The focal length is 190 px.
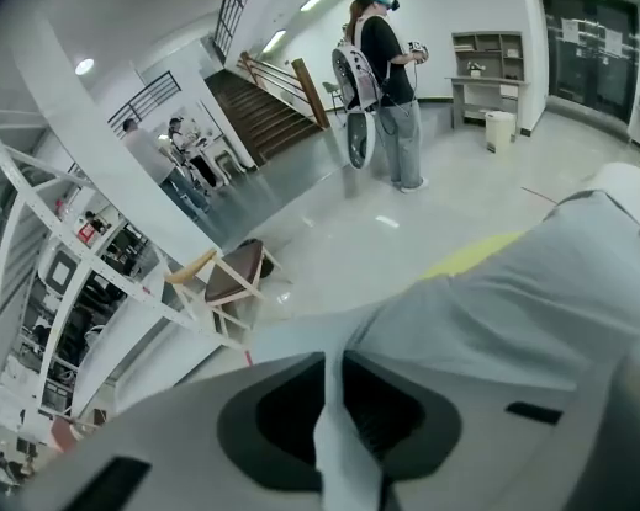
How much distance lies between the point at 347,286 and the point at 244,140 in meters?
2.862

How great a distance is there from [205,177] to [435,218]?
3.829 meters

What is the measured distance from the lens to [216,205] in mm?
2600

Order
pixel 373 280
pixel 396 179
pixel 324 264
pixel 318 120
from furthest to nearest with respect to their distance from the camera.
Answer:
pixel 318 120 → pixel 396 179 → pixel 324 264 → pixel 373 280

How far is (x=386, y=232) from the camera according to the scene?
51.94 inches

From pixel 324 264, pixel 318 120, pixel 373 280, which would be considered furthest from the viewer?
pixel 318 120

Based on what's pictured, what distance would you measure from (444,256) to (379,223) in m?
0.559

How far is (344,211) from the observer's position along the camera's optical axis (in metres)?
1.663

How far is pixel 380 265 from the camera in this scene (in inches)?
45.72

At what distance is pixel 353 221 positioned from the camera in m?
1.532

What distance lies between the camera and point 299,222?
1.672 m

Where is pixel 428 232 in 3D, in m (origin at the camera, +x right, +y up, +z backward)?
(0.745, 0.167, -1.165)

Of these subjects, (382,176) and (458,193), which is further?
(382,176)

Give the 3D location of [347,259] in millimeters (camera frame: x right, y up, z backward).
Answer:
(191, -26, -1304)

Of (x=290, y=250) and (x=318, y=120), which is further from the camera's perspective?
(x=318, y=120)

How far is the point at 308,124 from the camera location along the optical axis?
10.451 ft

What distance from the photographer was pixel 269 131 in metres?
3.159

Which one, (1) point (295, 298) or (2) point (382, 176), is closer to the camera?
(1) point (295, 298)

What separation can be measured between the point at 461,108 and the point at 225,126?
3.565 m

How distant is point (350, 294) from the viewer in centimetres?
111.6

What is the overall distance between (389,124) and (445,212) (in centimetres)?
81.2

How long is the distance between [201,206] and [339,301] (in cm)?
280.3

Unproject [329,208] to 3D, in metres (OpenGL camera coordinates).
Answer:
(0.092, 0.450, -1.759)
